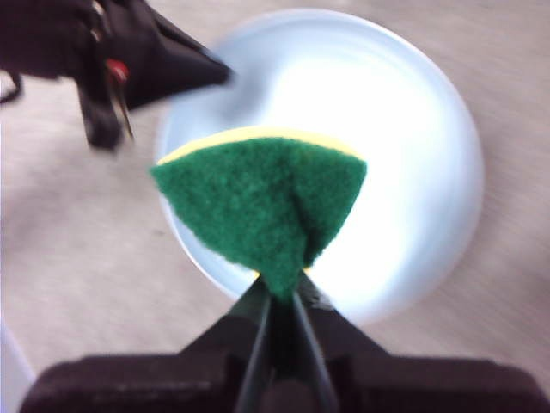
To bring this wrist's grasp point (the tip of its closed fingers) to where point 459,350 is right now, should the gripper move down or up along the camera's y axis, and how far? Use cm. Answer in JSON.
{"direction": "down", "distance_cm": 6.8}

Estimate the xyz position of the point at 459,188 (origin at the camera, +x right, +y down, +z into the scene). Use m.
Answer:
(0.129, -0.012, 0.284)

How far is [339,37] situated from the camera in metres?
0.321

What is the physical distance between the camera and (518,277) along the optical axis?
10.04 inches

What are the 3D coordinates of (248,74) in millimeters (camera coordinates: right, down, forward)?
(-28, -112, 333)

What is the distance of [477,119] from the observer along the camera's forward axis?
304 millimetres

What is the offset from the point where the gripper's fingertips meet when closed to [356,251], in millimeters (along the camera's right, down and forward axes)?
(54, 7, 145)

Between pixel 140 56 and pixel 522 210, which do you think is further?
pixel 522 210

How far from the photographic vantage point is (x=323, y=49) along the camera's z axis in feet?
1.055

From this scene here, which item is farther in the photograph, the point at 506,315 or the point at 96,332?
the point at 96,332

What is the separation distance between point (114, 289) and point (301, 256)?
0.877 ft

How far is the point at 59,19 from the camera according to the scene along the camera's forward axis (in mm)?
228

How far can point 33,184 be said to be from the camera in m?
0.390

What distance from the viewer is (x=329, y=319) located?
0.313ft

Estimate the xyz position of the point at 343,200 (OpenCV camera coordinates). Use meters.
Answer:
(0.018, -0.001, 0.115)

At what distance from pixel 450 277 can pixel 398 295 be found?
0.037 m

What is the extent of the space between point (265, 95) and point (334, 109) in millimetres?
59

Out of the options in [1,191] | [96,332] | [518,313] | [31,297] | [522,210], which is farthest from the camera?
[1,191]

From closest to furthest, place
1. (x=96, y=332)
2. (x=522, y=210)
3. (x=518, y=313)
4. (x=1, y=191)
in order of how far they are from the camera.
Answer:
(x=518, y=313), (x=522, y=210), (x=96, y=332), (x=1, y=191)

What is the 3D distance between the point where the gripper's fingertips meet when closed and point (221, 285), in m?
0.157

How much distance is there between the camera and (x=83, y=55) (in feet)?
0.795

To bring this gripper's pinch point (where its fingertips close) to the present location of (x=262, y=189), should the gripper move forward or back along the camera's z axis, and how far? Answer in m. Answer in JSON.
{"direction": "back", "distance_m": 0.027}

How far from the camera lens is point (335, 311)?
101 mm

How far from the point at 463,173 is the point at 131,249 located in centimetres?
27.7

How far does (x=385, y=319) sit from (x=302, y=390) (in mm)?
219

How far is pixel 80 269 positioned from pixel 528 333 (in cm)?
34.7

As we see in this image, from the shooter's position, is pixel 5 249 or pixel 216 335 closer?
pixel 216 335
